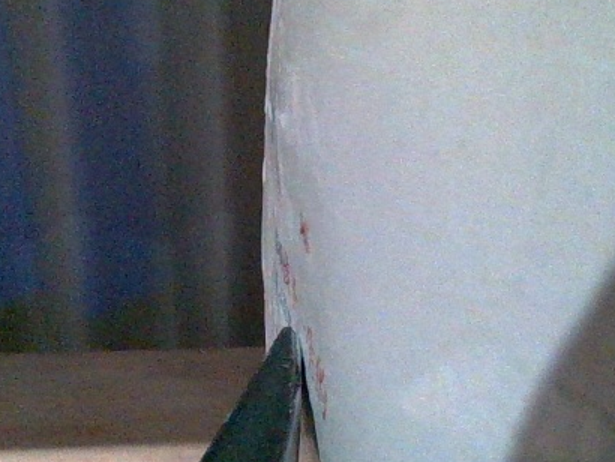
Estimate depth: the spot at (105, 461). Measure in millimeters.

Approx. 369 millimeters.

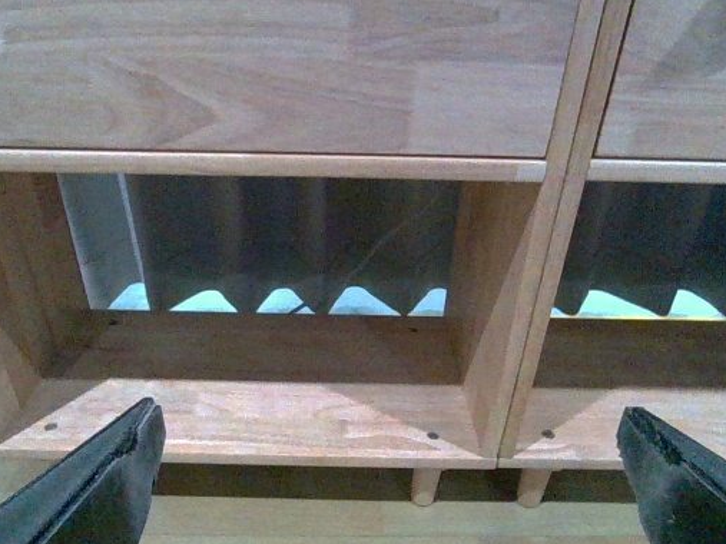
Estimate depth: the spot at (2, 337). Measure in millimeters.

Approx. 622 millimeters.

